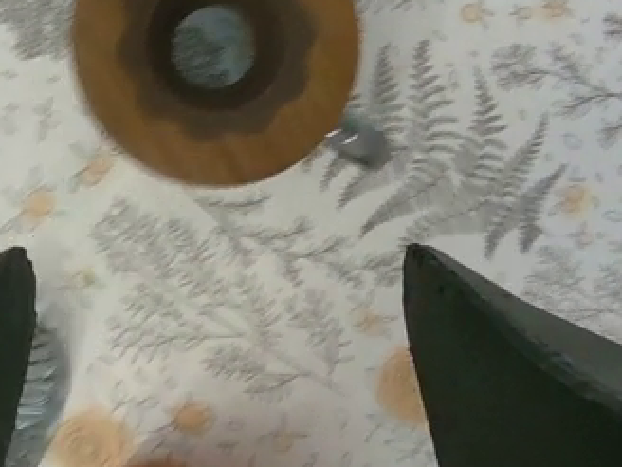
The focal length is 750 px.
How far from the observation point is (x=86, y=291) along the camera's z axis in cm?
36.2

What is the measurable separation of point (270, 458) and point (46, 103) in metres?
0.213

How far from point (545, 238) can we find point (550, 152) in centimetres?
4.4

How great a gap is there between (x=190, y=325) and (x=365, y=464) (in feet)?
0.386

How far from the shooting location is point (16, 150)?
344 millimetres

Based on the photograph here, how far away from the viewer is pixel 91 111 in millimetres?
246

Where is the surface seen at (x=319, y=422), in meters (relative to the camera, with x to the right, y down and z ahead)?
(0.003, 0.096, 0.394)

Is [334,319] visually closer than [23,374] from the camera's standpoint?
No

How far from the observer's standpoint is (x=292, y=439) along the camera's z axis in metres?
0.394

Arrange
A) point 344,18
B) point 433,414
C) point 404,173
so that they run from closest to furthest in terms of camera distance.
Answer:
point 433,414 → point 344,18 → point 404,173

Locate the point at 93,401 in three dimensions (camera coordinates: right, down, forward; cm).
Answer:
(-11.0, 8.5, 37.3)

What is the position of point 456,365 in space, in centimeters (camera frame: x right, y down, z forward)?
(2.2, 2.0, 11.8)

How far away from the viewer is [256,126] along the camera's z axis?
25.4 centimetres

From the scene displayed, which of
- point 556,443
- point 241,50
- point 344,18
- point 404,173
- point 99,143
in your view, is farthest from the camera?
point 404,173

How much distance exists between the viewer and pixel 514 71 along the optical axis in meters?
0.378

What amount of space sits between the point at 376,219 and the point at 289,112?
0.135 metres

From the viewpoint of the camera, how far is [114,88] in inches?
9.64

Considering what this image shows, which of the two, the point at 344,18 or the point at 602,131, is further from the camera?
the point at 602,131

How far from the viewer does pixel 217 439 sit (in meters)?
0.387

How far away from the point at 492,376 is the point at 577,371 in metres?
0.017

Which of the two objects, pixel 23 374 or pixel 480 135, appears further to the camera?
pixel 480 135

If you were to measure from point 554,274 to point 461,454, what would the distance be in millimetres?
300

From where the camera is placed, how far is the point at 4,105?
13.36 inches
